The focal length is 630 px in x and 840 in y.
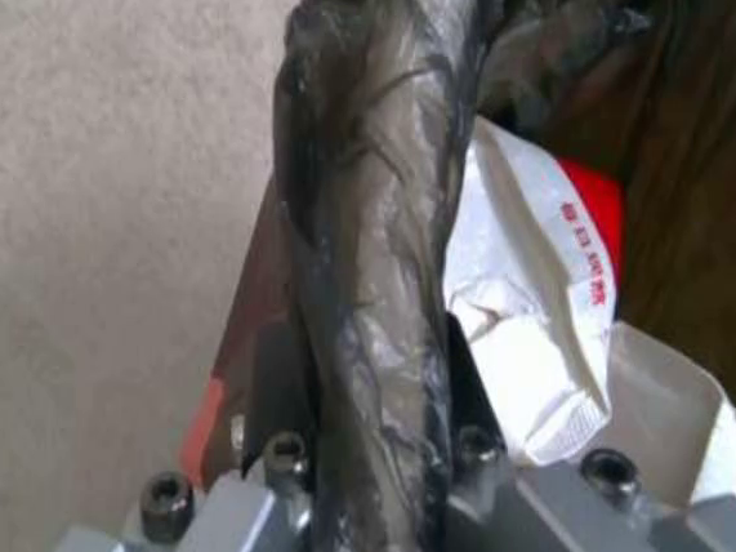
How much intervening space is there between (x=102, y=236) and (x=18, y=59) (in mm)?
107

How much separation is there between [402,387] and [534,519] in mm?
27

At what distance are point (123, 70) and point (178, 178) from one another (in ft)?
0.228

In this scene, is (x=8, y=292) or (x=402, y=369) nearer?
(x=402, y=369)

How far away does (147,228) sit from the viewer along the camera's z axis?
1.360ft

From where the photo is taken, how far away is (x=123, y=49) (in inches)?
16.68

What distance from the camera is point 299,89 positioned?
13.4 centimetres

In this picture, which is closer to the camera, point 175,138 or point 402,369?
point 402,369

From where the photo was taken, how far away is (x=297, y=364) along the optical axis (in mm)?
122

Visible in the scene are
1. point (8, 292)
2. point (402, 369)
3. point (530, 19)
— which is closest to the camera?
point (402, 369)

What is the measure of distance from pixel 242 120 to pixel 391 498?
377 millimetres

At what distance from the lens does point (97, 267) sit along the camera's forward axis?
1.311 feet

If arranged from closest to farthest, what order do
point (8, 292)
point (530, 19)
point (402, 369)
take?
point (402, 369), point (530, 19), point (8, 292)

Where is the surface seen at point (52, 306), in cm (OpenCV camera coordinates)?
(-20.5, 1.5, 38.5)

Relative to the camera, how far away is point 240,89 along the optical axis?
45.0 centimetres

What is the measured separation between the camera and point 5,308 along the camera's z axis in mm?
372

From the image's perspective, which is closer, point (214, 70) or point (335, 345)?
point (335, 345)

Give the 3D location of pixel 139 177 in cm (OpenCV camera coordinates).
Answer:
(-15.8, -5.1, 41.8)

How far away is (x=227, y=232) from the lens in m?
0.431

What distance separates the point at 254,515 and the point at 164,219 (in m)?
0.357

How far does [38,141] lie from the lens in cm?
39.6

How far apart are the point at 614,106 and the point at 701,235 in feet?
0.165

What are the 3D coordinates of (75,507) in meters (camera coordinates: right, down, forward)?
(-0.184, 0.109, 0.374)
